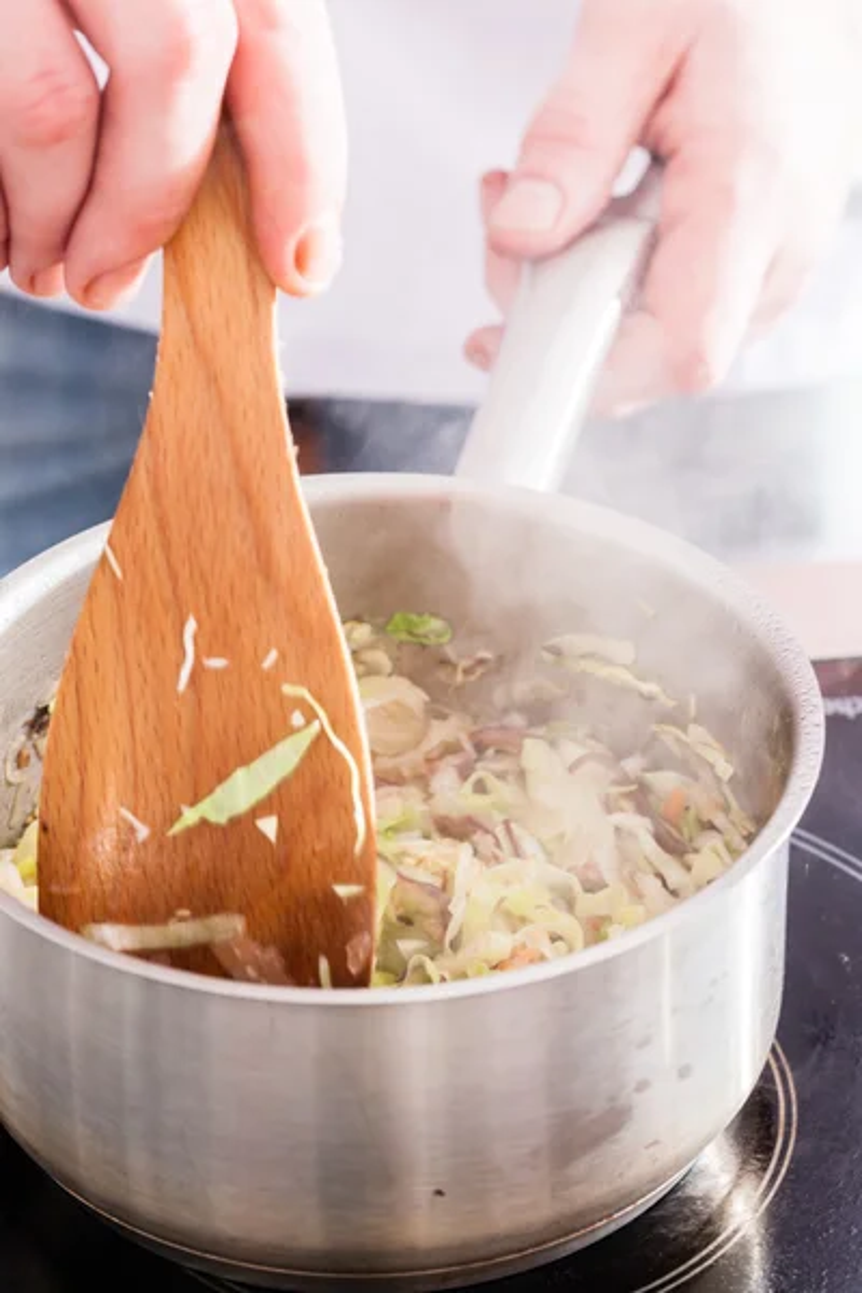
Question: How much distance separates the camera from the wooden spatula, in inches? Leave out the unit.
Answer: 19.1

